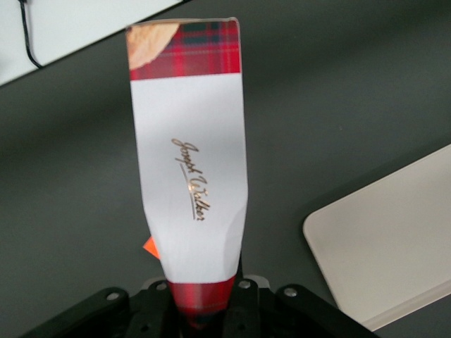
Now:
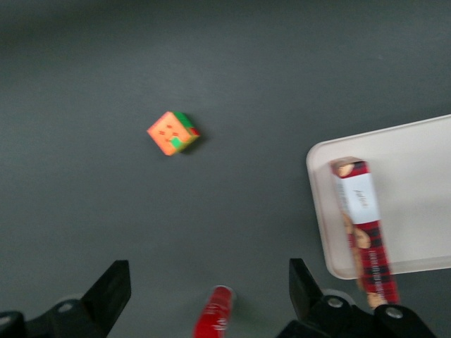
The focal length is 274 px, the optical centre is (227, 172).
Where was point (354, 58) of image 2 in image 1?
[329, 129]
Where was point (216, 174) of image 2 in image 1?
hidden
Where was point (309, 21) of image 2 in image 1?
[282, 108]
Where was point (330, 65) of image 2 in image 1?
[311, 139]
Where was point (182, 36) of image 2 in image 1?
hidden
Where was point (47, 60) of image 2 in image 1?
[25, 200]
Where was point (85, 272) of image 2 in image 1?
out of view
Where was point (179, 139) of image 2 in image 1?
hidden
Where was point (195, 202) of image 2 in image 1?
hidden
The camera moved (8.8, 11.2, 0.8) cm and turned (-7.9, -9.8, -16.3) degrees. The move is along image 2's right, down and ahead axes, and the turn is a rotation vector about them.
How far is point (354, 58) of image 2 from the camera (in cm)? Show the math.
In image 1: (329, 129)
Lens distortion: small
Without the rotation = (329, 129) rotated by (7.9, 9.8, 16.3) degrees = (405, 126)
Parallax in y = 126 - 58 = 68 px
Pixels from centre = 126 - 172 = -46 px
Depth = (focal length * move down - pixels from centre * move ahead) / parallax = (274 * 11.2 - (-46) * 0.8) / 68 = (3068.8 - (-36.8)) / 68 = 3105.6 / 68 = 45.7 cm
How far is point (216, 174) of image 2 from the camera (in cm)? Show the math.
In image 1: hidden, so can't triangulate
Depth by eye ~ 53.1 cm
